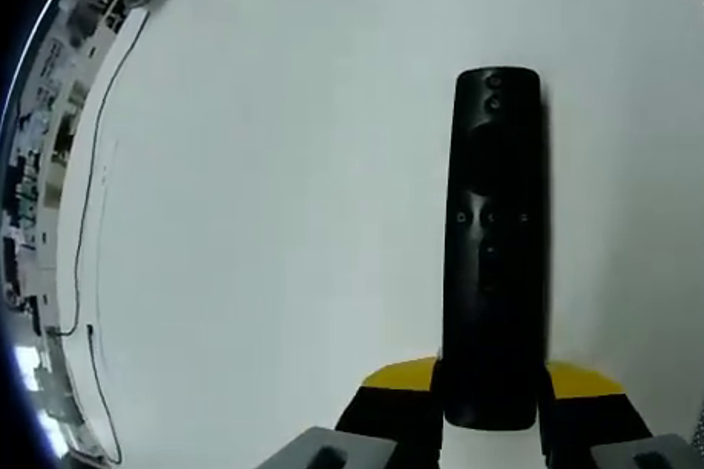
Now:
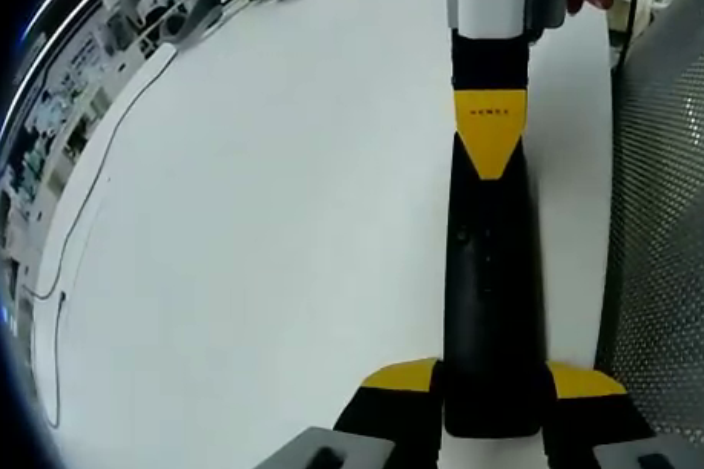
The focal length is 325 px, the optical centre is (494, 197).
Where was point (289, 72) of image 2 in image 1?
[303, 1]
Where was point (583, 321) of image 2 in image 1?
out of view
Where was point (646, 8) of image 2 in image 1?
out of view
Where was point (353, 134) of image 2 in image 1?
[428, 74]
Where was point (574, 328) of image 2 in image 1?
out of view
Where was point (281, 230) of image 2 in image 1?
[361, 217]
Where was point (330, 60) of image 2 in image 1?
out of view
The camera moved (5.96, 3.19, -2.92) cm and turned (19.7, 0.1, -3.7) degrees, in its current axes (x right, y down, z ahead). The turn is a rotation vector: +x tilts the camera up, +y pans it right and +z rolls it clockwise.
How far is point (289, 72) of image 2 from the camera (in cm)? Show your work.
Match in image 1: (303, 1)
Lens distortion: too large to triangulate
Estimated depth ≈ 24.0 cm
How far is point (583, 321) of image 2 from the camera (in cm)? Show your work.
Match in image 1: out of view, so can't triangulate
Estimated depth ≈ 13.1 cm
